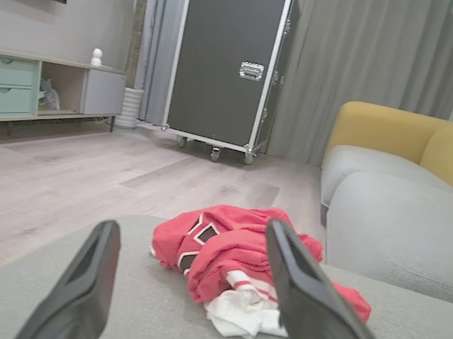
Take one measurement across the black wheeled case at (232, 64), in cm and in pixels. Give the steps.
Real size ≈ 72.3 cm
Opposite edges: (175, 55), (274, 72)
Size in pixels = √((274 - 175)² + (72 - 55)²) = 100 px
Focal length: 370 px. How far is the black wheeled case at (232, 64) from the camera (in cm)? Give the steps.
Distance from the camera = focal length · real size / size in pixels = 370 · 72.3 / 100 = 267.5 cm
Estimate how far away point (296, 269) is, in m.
0.08
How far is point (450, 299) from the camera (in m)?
0.62
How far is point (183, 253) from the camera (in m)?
0.36
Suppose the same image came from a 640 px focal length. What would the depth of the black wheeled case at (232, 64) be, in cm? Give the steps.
Distance from the camera = focal length · real size / size in pixels = 640 · 72.3 / 100 = 462.7 cm
